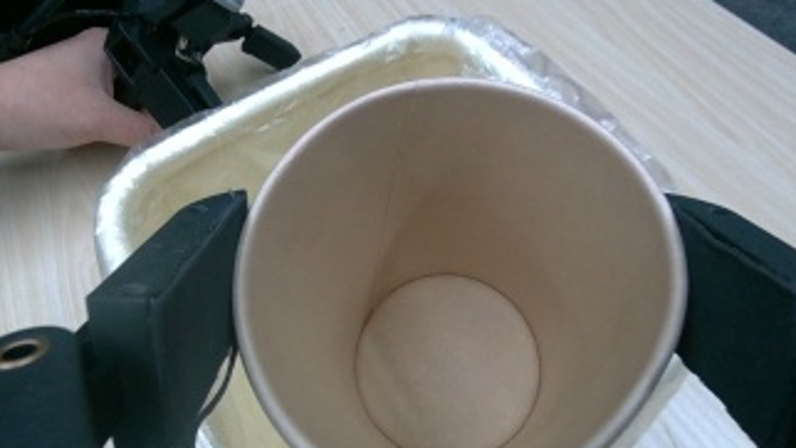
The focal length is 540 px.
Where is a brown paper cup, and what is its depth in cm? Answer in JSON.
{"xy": [461, 268], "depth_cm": 16.1}
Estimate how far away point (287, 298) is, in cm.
9.7
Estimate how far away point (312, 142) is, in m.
0.092
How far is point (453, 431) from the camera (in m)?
0.134
